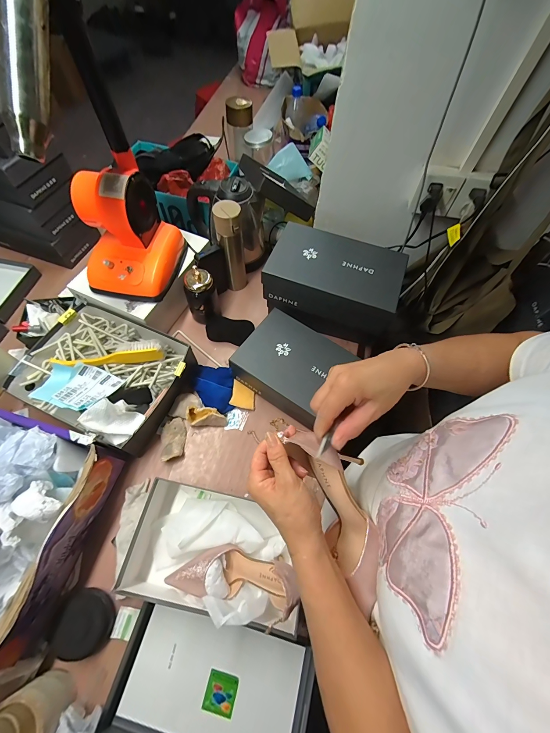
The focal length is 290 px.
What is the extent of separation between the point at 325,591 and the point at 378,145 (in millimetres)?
713

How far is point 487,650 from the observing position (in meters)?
0.166

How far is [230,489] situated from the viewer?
1.993ft

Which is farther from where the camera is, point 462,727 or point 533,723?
point 462,727

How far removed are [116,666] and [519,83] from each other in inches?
48.94

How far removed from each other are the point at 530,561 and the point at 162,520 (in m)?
0.565

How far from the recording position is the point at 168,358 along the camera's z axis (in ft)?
2.296

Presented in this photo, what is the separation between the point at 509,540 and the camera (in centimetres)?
18.9

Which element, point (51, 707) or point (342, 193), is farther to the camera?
point (342, 193)

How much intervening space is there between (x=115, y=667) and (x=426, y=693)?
549 millimetres

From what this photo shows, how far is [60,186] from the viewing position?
72.7 cm

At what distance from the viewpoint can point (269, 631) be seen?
0.461 m

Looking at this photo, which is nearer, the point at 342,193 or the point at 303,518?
the point at 303,518

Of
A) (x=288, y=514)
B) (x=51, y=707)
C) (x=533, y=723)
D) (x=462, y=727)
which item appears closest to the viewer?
(x=533, y=723)

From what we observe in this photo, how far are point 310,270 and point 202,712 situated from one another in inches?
32.08

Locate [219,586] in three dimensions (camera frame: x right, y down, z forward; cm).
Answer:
(-9.3, 37.1, 48.4)

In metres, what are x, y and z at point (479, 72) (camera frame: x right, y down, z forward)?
(0.367, -0.527, 0.516)

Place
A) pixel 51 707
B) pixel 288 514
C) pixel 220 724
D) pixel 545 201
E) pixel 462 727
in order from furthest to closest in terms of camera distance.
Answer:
pixel 545 201
pixel 220 724
pixel 51 707
pixel 288 514
pixel 462 727

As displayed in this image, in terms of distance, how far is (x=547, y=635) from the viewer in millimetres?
153

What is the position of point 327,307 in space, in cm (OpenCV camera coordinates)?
(12.0, -13.3, 65.2)

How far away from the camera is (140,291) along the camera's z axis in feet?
2.135

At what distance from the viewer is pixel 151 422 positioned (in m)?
0.645

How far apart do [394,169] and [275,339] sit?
0.434 metres
